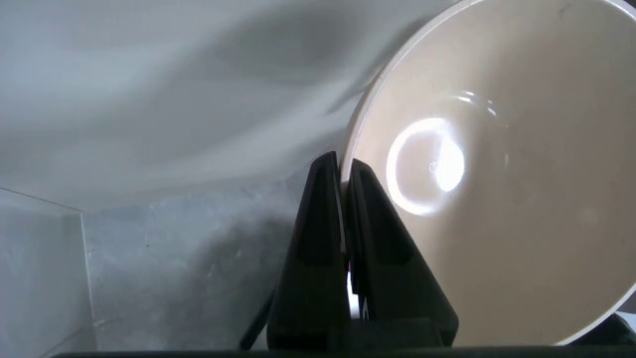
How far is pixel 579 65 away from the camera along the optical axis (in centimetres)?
14.9

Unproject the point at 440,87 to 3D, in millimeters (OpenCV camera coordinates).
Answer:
(62, -49, 163)

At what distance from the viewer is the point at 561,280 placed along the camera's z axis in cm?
16.7

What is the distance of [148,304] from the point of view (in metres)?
0.675

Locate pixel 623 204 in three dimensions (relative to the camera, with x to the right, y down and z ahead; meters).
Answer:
(0.151, 0.010, 0.159)

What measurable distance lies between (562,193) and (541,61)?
73mm

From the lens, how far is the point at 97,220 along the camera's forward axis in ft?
2.161

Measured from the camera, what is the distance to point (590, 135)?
0.162m

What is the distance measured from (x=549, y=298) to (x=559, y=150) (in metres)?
0.078

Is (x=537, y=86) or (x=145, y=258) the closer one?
(x=537, y=86)

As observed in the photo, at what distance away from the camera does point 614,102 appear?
0.492 ft

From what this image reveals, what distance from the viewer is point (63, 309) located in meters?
0.530

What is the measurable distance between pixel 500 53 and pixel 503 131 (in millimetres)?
46

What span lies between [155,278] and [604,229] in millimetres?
741

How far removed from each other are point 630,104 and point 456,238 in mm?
100

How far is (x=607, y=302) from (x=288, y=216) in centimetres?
69.5

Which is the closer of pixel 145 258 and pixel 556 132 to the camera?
pixel 556 132

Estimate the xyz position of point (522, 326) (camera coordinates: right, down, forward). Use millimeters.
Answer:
(101, 71, 160)

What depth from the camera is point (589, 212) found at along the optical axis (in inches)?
6.63

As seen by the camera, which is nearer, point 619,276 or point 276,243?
point 619,276

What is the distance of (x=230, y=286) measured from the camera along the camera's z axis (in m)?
0.740
